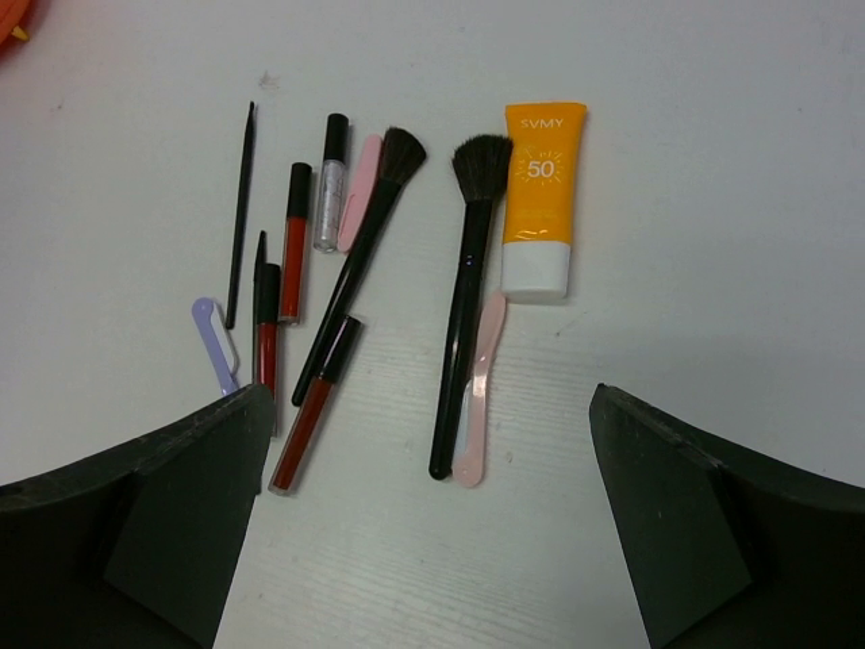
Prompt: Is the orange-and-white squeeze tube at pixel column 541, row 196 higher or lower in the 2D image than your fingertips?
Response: higher

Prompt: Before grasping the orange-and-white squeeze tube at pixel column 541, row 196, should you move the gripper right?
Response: yes

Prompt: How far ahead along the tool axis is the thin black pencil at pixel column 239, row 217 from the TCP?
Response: 19.4cm

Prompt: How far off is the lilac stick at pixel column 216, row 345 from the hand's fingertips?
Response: 21.5cm

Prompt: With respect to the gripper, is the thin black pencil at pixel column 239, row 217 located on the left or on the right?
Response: left

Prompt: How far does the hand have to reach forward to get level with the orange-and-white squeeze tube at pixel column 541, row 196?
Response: 14.9cm

